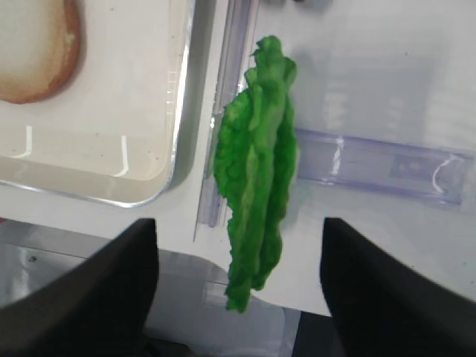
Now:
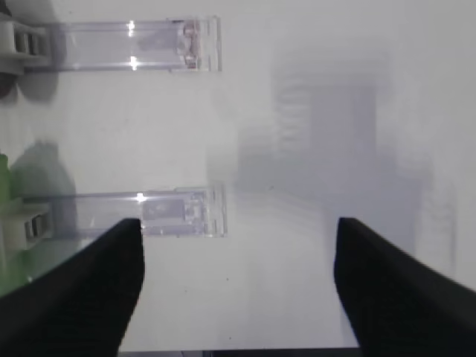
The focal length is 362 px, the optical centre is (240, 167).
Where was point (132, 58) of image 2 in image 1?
out of view
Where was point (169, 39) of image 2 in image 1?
out of view
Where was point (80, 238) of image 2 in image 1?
[315, 181]
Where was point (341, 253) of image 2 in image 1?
on the gripper
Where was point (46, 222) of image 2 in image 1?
hidden
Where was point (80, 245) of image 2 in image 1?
[313, 189]
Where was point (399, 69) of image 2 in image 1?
out of view
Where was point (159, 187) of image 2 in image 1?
[422, 143]
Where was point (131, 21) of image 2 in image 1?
out of view
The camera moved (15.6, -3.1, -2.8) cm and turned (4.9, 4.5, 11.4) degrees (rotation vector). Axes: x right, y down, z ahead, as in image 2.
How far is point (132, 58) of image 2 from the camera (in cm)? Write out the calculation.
Match in image 1: out of view, so can't triangulate
Estimated depth ≈ 26.1 cm
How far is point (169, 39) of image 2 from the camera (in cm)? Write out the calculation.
Match in image 1: out of view, so can't triangulate
Estimated depth ≈ 26.0 cm
